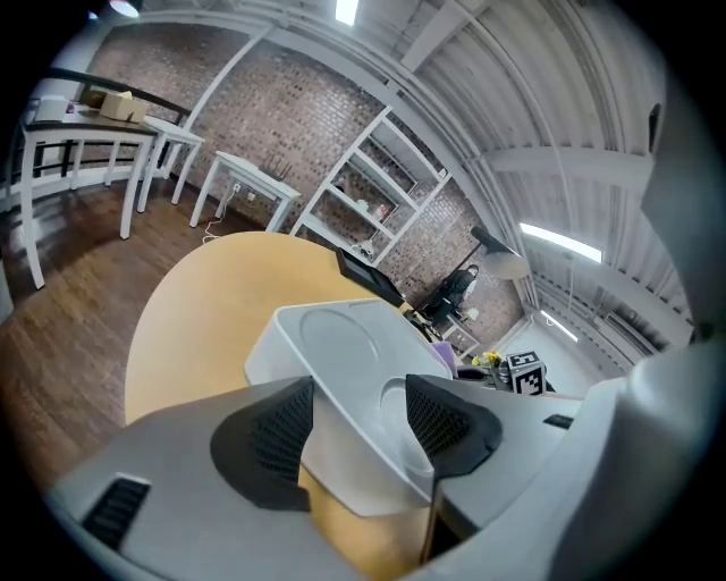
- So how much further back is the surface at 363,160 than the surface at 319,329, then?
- 131 centimetres
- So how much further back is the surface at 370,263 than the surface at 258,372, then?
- 189 centimetres
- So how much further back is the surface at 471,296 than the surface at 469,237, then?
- 70 centimetres
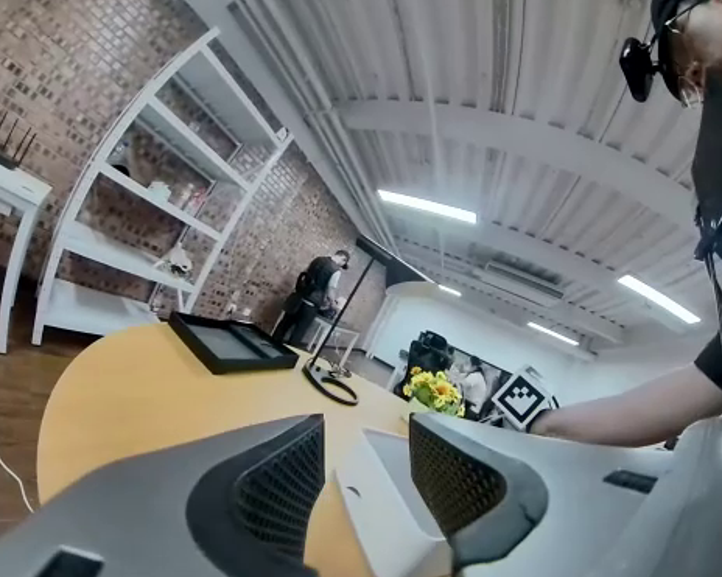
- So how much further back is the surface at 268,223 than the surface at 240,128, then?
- 99 centimetres
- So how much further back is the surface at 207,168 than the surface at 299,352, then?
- 69 centimetres
